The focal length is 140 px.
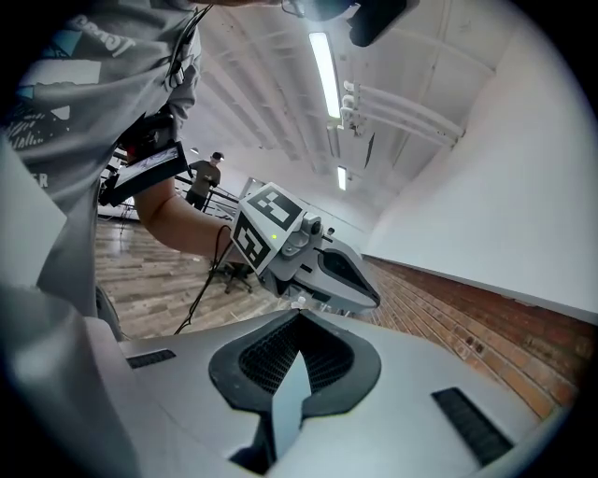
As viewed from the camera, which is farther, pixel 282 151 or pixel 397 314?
pixel 282 151

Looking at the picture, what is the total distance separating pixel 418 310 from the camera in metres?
0.785

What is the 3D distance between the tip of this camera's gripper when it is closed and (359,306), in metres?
0.084

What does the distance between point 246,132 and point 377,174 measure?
13.766 ft

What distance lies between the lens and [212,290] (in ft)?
5.064

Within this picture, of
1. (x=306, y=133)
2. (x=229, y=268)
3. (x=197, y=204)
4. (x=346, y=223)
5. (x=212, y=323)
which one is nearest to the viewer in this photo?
(x=212, y=323)

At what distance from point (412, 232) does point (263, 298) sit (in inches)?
83.41

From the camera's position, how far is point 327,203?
4.472m

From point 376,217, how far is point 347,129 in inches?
119.75

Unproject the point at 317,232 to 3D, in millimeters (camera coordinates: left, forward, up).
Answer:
(-21, 181, 11)

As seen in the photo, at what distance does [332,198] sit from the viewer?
14.447ft

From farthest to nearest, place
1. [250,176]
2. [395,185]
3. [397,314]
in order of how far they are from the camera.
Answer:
[250,176] → [395,185] → [397,314]

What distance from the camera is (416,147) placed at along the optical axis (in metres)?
1.462

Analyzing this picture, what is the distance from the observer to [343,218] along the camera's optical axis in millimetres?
4344

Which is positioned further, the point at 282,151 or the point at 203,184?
the point at 282,151

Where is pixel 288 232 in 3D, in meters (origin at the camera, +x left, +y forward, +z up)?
(0.013, 0.145, 0.008)

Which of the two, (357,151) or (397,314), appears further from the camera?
(357,151)

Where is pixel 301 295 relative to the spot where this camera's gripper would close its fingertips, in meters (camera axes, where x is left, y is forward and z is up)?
(-0.008, 0.064, -0.015)

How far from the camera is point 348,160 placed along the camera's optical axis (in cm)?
234.6

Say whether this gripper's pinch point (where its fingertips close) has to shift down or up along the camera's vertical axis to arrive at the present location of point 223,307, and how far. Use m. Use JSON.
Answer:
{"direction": "down", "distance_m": 0.703}

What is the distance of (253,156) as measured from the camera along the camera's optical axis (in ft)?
15.323

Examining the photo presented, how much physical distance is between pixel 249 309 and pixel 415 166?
10.804 ft

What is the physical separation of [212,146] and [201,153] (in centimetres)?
58.4

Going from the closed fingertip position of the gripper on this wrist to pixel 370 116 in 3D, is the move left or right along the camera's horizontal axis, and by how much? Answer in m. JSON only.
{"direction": "right", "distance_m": 0.767}

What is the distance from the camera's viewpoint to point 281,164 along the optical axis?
4.586 m

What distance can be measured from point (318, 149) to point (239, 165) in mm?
3189

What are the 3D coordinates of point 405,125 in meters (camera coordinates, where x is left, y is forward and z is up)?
(-1.073, 1.012, 1.191)
